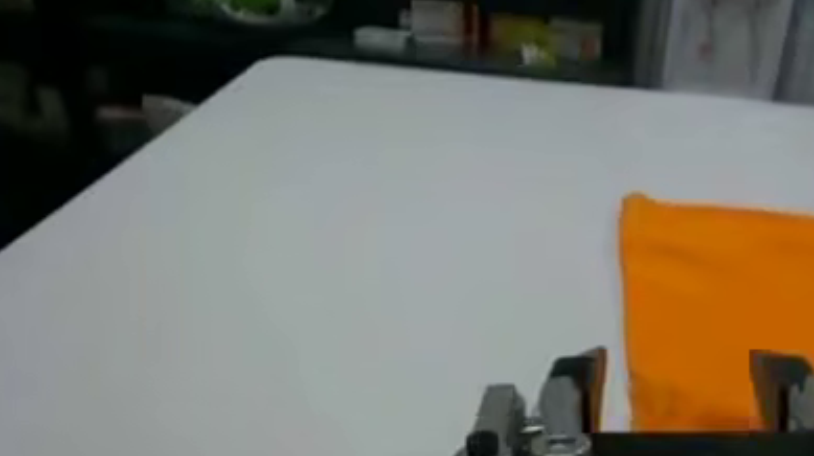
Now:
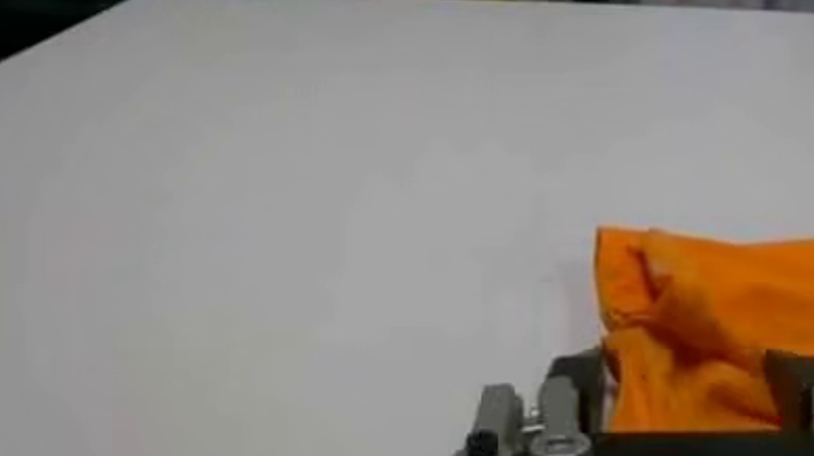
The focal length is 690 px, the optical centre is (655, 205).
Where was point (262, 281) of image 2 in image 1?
[380, 333]
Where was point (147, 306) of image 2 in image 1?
[304, 347]
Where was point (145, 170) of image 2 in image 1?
[283, 235]
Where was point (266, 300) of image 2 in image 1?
[384, 348]
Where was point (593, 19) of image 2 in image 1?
[623, 106]
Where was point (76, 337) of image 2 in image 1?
[261, 367]
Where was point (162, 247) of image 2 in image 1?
[306, 301]
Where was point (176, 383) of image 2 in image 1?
[332, 405]
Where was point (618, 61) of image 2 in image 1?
[642, 151]
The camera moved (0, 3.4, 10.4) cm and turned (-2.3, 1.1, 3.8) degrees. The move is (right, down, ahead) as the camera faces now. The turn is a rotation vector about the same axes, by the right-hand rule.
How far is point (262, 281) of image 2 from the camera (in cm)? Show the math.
Match in image 1: (380, 333)
Lens distortion: small
Corrected for the turn = (380, 333) rotated by (2.3, -1.1, -3.8) degrees = (375, 324)
Parallax in x = 375 - 262 = 113 px
Pixels from centre = 375 - 655 = -280 px
Depth = (focal length × move right - pixels from centre × move ahead) / parallax = (690 × 0 - (-280) × 10.4) / 113 = (0 - (-2912)) / 113 = 2912 / 113 = 25.8 cm
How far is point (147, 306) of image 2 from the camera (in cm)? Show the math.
Match in image 1: (304, 347)
Lens distortion: small
Corrected for the turn = (304, 347) rotated by (2.3, -1.1, -3.8) degrees = (299, 343)
Parallax in x = 299 - 147 = 152 px
Pixels from centre = 299 - 655 = -356 px
Depth = (focal length × move right - pixels from centre × move ahead) / parallax = (690 × 0 - (-356) × 10.4) / 152 = (0 - (-3702.4)) / 152 = 3702.4 / 152 = 24.4 cm
